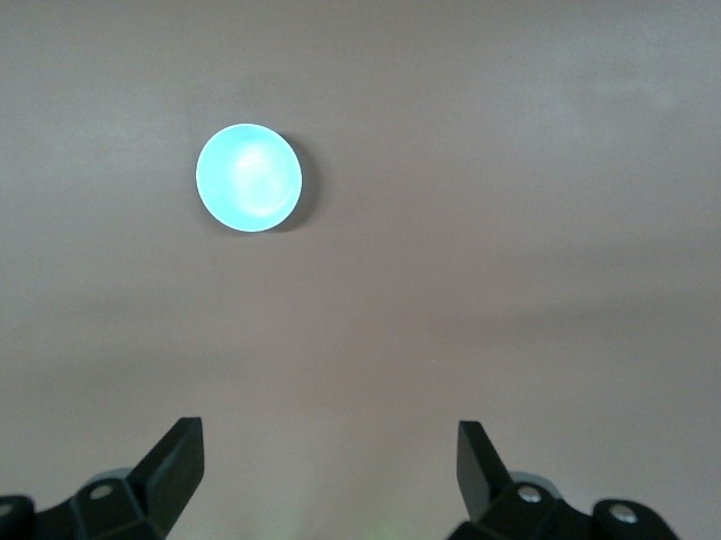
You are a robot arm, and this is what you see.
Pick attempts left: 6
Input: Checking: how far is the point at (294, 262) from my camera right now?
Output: Around 557mm
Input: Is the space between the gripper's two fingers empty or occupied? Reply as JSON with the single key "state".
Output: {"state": "empty"}
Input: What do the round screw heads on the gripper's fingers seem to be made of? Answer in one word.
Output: Metal
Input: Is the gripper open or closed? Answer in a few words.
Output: It is open.
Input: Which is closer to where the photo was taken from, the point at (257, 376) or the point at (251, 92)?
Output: The point at (251, 92)
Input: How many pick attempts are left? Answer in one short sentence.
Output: There are 6 pick attempts left.
